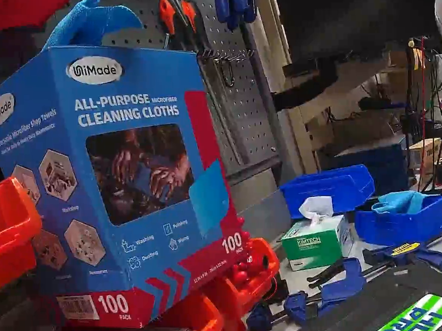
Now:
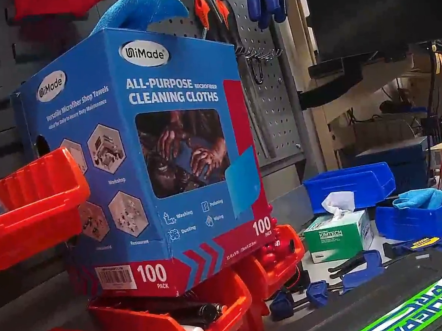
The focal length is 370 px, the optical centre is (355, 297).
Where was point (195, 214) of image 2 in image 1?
[157, 238]
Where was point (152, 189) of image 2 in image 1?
[107, 217]
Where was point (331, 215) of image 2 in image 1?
[309, 221]
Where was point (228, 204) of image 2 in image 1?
[193, 223]
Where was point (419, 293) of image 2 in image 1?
[397, 316]
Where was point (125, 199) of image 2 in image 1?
[81, 227]
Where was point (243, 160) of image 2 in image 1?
[209, 175]
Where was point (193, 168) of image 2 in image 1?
[152, 189]
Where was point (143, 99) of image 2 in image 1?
[93, 120]
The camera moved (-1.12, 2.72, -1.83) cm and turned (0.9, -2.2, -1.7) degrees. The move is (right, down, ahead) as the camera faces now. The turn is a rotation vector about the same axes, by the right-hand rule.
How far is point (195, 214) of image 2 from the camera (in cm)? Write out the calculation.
Same point in image 1: (157, 238)
Lens distortion: too large to triangulate
Depth ≈ 35.3 cm
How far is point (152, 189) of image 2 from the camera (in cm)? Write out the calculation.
Same point in image 1: (107, 217)
Lens distortion: too large to triangulate
Depth ≈ 30.7 cm
